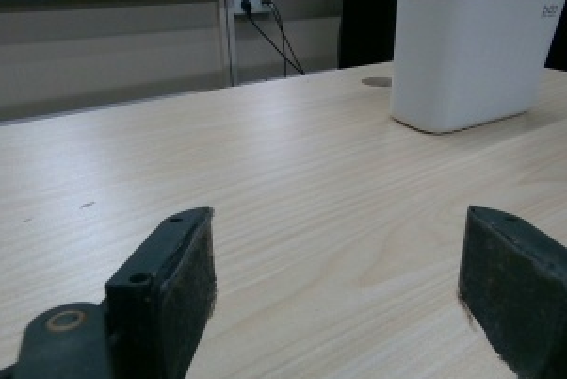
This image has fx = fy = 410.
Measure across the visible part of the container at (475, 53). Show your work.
True span ~ 14.2 cm
Edges: (393, 61), (548, 53)
Span in pixels = sqrt((548 - 393)**2 + (61 - 53)**2) = 155 px
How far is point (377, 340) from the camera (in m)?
0.165
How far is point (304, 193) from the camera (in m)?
0.267
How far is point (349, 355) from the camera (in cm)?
15.9
